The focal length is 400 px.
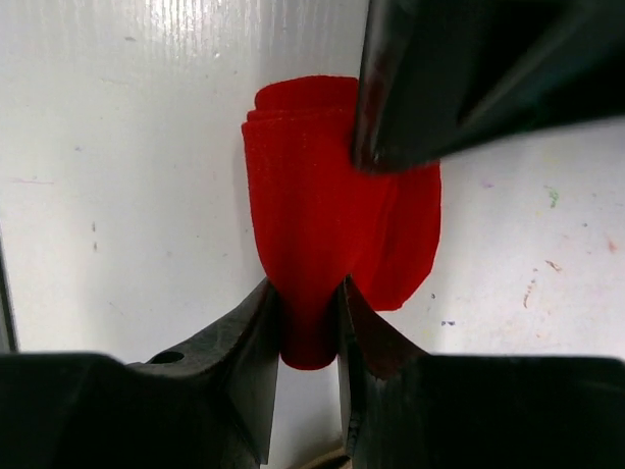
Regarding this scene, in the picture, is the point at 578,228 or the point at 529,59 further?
the point at 578,228

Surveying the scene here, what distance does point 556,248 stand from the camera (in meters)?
0.169

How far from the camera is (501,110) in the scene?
0.084 metres

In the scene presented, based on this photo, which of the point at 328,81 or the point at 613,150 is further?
the point at 613,150

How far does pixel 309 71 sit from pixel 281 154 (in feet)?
0.158

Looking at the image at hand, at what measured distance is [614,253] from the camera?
0.172m

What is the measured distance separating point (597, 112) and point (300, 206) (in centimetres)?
7.1

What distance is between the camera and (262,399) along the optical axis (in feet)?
0.323

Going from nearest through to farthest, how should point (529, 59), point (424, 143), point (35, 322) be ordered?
1. point (529, 59)
2. point (424, 143)
3. point (35, 322)

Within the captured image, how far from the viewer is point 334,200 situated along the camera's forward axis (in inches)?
4.45

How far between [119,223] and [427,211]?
116mm

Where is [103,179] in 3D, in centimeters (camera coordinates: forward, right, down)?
(14.7, -7.6, -2.0)

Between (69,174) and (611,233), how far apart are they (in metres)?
0.219

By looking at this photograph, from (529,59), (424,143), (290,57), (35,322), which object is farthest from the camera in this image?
(35,322)

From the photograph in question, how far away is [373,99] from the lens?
8.0cm

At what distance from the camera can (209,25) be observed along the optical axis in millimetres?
134

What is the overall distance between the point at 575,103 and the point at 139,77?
0.425 feet

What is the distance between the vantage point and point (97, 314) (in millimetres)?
163

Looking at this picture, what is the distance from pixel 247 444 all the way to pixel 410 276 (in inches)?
3.74

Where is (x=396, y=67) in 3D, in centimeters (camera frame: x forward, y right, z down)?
(6.9, 1.5, -2.9)

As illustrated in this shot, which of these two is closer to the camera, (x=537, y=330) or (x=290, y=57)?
(x=290, y=57)

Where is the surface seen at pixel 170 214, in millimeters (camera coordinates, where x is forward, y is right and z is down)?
(153, -53, -8)

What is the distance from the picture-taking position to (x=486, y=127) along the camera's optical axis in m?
0.091
